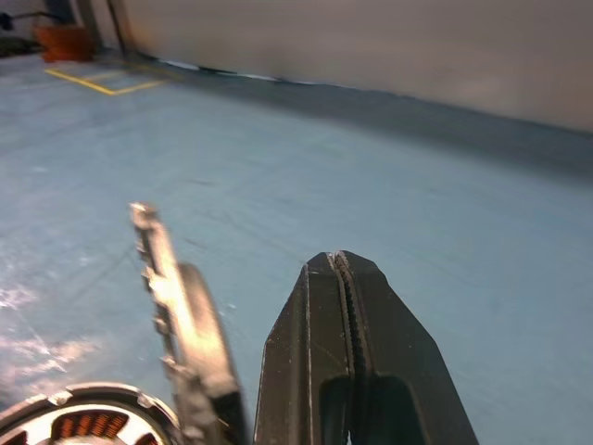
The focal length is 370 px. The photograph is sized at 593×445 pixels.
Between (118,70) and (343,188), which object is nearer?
(343,188)

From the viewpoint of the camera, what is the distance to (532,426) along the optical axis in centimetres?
16.0

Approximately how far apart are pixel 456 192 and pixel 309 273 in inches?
11.39

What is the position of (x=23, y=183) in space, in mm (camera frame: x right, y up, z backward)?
(-268, 40, -362)

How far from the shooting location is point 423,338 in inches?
2.61

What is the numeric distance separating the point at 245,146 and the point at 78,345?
0.928 feet

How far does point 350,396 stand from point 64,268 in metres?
0.256

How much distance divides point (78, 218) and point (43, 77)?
66.2 cm

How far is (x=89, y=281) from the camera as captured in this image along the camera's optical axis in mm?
243

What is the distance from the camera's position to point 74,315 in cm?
21.8

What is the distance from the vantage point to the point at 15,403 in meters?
0.174

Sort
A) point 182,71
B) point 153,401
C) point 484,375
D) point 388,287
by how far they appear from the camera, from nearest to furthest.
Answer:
point 388,287, point 153,401, point 484,375, point 182,71

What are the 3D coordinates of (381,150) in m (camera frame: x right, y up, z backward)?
(0.100, 0.081, -0.411)

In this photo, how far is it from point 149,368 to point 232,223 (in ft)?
0.436

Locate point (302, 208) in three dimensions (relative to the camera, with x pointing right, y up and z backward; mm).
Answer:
(9, 13, -312)

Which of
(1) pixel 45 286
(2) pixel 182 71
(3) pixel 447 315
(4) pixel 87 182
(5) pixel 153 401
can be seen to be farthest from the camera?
(2) pixel 182 71

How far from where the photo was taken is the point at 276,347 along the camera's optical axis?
65mm

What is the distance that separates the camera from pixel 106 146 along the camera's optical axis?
0.436 meters

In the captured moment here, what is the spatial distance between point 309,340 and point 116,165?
1.269 ft

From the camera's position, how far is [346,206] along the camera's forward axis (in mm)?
313

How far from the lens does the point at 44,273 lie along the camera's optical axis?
250mm

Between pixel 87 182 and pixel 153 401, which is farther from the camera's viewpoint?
pixel 87 182
